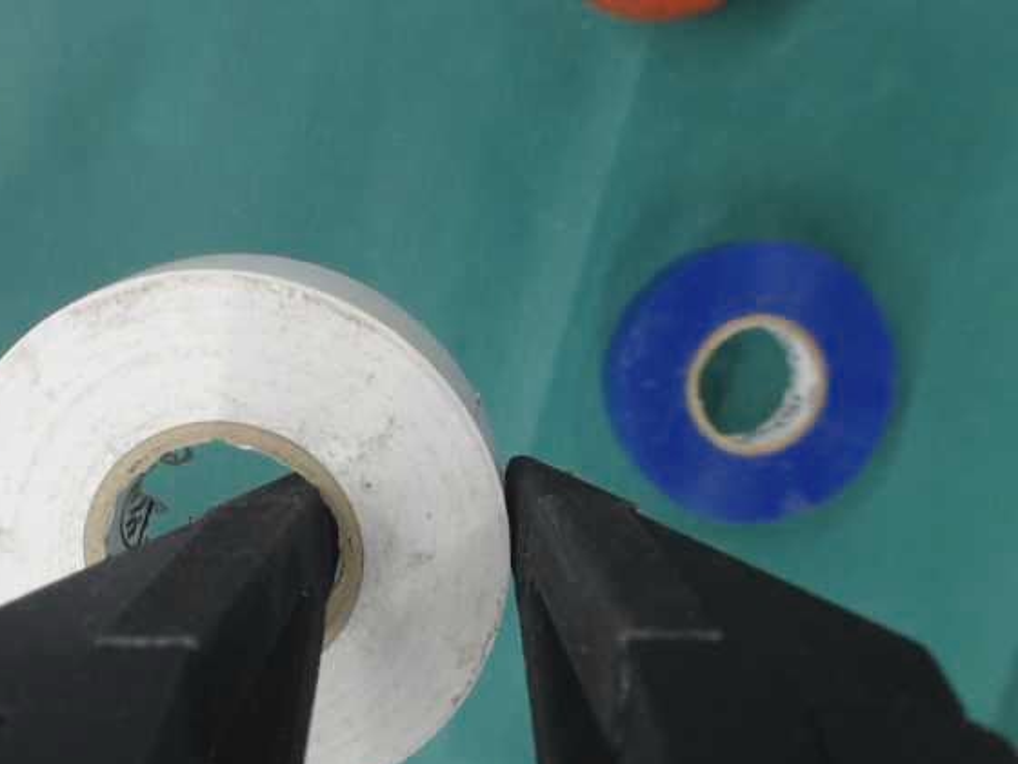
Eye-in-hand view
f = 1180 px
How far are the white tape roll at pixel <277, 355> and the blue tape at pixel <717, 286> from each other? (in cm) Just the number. 18.4
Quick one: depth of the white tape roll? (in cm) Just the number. 14.2
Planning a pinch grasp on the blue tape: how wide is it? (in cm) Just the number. 7.3
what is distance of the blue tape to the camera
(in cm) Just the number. 29.8
